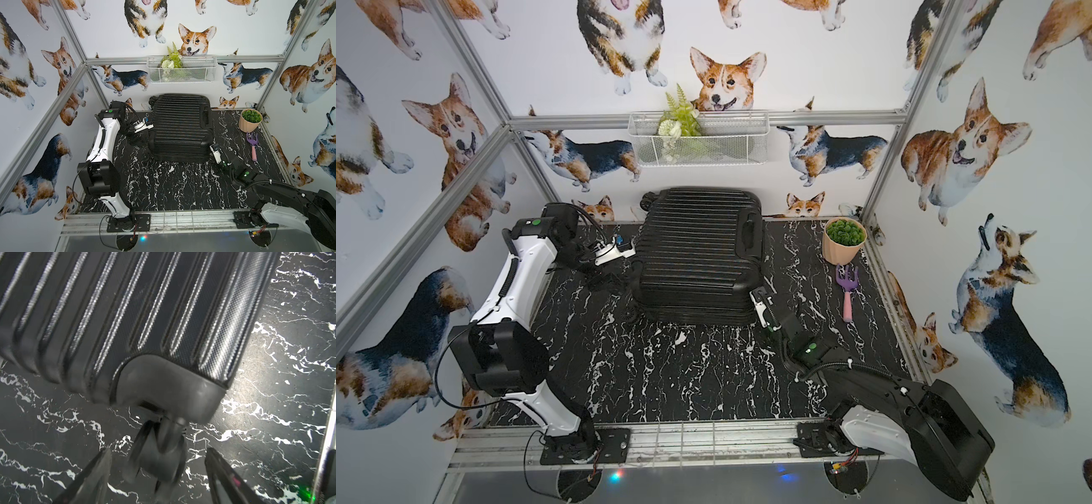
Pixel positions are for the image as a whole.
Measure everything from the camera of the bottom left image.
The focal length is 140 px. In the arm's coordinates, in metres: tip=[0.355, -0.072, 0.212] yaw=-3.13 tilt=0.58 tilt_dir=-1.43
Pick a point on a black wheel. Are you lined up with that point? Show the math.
Black wheel: at (158, 461)
Where the gripper would land: (161, 449)
Gap right in the image ≈ -0.002 m
Gap up in the image ≈ -0.009 m
Image right, in the arm's axes = (cos(yaw), sin(yaw)) = (cos(-3.13), sin(-3.13)) = (-1.000, -0.012)
Image up, in the arm's axes = (-sin(yaw), cos(yaw)) = (0.012, -1.000)
Move = gap right * image right + gap up * image up = -0.002 * (-1.000, -0.012) + (-0.009) * (0.012, -1.000) = (0.002, 0.009) m
Target = tip + move = (0.355, -0.072) + (0.002, 0.009) = (0.357, -0.063) m
Distance to move = sqrt(0.002^2 + 0.009^2) = 0.009 m
Lined up (within 0.02 m)? 0.009 < 0.02, so yes
